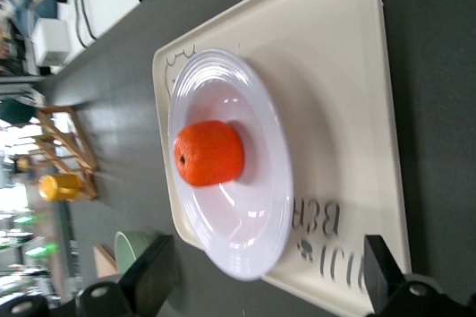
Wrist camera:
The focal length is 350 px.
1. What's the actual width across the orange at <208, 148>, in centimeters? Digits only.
6.7
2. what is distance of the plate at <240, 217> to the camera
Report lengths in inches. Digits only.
14.6
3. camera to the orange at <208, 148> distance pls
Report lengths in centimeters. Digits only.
32.6
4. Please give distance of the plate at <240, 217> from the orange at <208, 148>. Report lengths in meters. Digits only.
0.092
